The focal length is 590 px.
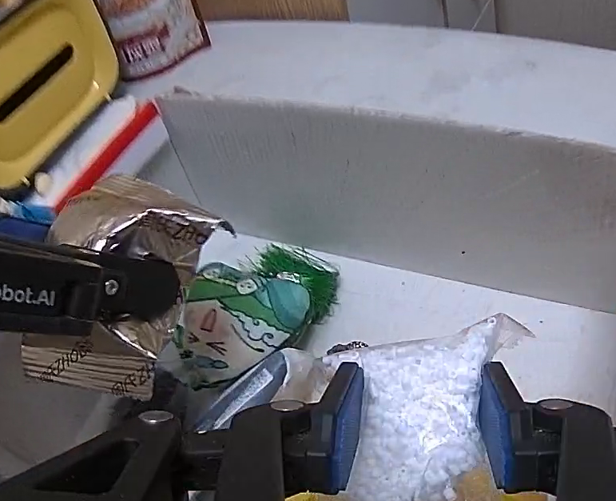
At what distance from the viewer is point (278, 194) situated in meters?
0.339

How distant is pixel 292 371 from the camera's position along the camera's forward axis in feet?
0.720

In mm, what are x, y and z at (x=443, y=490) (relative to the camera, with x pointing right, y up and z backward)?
(29, -56, -128)

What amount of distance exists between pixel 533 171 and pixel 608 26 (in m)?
0.968

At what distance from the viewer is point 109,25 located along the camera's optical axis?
527 millimetres

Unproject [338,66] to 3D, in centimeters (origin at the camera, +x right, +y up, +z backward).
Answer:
(2.3, 15.8, -50.0)

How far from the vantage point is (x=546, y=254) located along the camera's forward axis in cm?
27.1

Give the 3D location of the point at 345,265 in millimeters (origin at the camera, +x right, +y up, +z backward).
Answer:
(22, -9, -351)

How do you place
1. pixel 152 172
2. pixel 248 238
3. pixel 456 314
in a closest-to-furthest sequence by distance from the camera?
pixel 456 314 → pixel 152 172 → pixel 248 238

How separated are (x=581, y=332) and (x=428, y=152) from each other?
12.1cm

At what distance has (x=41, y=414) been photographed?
0.957 feet

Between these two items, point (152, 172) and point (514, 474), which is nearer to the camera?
point (514, 474)

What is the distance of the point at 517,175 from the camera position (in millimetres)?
247

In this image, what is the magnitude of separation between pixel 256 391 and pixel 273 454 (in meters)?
0.140

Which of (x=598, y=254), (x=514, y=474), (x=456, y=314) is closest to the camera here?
(x=514, y=474)

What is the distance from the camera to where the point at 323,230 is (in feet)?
1.128

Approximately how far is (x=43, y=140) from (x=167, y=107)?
0.226 metres

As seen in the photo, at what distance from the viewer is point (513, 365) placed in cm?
27.9

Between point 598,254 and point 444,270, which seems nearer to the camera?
point 598,254

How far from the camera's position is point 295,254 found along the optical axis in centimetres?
36.2

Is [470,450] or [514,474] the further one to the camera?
[470,450]

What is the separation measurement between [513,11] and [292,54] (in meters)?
0.740
